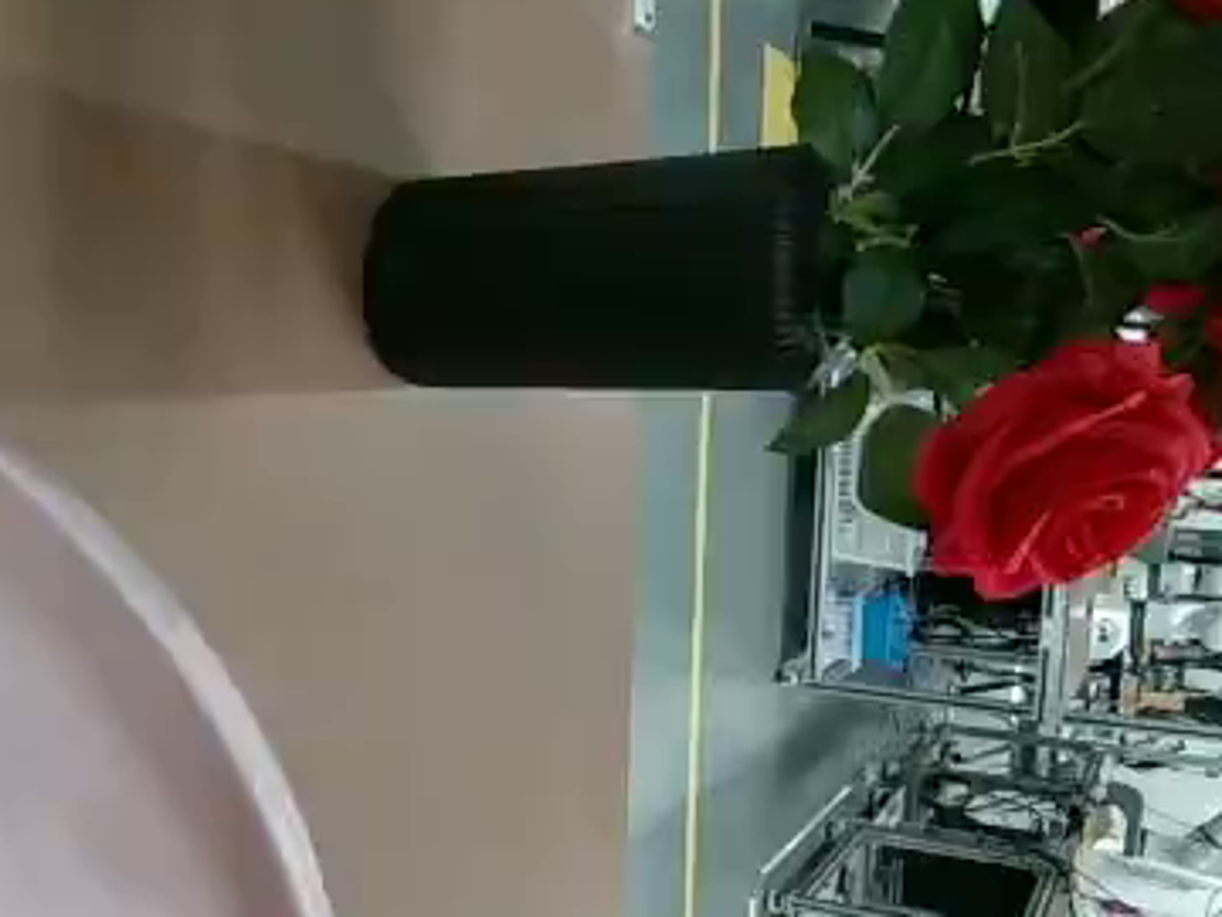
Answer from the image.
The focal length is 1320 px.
Does the width of the black vase near (656,273) exceed 1.6 inches?
Yes
